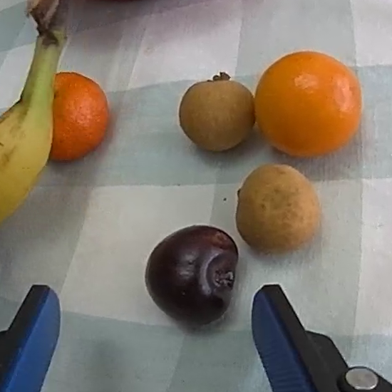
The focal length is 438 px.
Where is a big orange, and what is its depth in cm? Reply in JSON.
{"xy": [309, 103], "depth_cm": 12.9}
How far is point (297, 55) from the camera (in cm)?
13.7
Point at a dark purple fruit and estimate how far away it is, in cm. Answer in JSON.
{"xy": [192, 275], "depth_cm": 12.2}
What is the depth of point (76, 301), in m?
0.16
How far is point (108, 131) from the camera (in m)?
0.20
